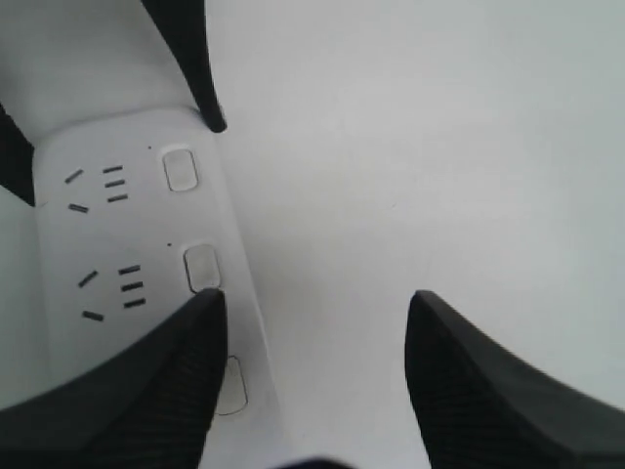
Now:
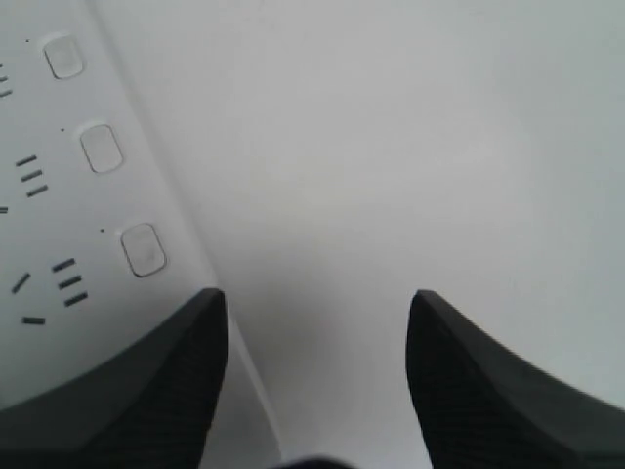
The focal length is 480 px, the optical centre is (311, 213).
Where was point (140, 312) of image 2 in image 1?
out of view
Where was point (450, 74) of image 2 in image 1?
[579, 324]
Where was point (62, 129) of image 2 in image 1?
hidden
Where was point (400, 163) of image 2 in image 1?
hidden
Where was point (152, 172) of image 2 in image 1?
[274, 416]
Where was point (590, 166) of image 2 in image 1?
out of view
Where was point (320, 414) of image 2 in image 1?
out of view
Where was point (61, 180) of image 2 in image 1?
hidden
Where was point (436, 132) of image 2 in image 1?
hidden
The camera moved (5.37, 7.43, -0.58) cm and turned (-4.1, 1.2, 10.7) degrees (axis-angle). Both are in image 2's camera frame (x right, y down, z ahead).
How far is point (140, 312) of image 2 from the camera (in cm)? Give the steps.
Same point in image 1: out of view, so can't triangulate
Depth by eye ≈ 16.2 cm
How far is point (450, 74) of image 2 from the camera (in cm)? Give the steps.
Same point in image 1: (579, 324)
Lens distortion: small
With the camera's turn undone = (579, 324) rotated by (4.1, -1.2, -10.7) degrees = (576, 238)
Shift in y = 238 − 74 = 164 px
Pixels from centre = 238 − 213 = 25 px
Depth = (focal length × move down − pixels from centre × move ahead) / shift = (480 × 7.43 − 25 × (-0.58)) / 164 = (3566.4 − (-14.5)) / 164 = 3580.9 / 164 = 21.8 cm
